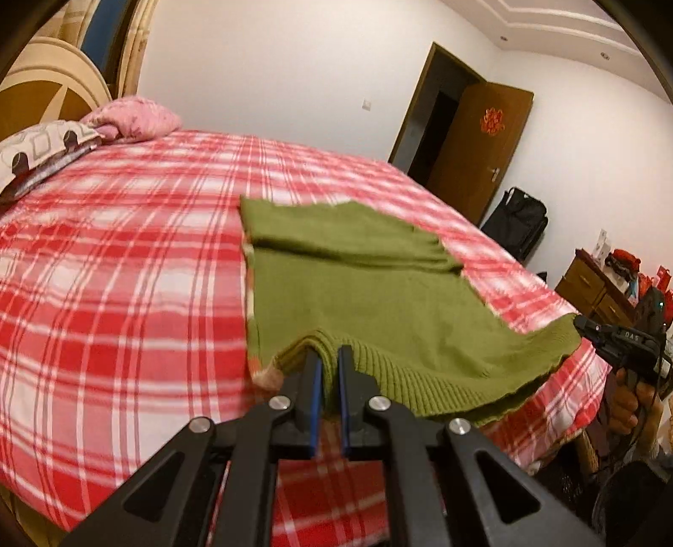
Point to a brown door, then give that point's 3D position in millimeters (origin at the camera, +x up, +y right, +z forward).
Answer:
[482,138], at (1509, 1609, 2241)

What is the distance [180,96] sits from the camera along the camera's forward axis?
4.625 feet

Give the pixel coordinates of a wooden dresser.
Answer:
(601, 290)

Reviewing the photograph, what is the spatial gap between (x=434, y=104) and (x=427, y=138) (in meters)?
0.677

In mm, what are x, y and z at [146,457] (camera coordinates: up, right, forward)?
(-131, -137, 112)

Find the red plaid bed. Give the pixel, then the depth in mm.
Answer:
(126, 294), 206 mm

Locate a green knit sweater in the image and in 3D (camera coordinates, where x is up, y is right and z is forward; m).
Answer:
(359, 290), at (-0.023, 0.030, 0.340)

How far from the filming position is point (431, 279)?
43.0cm

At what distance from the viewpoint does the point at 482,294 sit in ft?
1.524

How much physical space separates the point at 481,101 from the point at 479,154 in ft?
2.299

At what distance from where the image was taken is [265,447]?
54 mm

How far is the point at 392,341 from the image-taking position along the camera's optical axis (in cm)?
28.0

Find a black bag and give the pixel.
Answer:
[516, 222]

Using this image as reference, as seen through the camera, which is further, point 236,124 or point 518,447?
point 236,124

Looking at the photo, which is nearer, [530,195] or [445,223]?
[445,223]

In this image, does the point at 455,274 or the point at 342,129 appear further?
the point at 342,129

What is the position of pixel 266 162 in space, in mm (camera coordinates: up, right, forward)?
(372, -229, 783)

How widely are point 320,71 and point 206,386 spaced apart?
2414 mm

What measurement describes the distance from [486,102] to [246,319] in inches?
128.75

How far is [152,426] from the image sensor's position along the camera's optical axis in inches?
5.18

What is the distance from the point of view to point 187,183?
0.476 meters

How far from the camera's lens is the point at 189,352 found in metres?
0.192
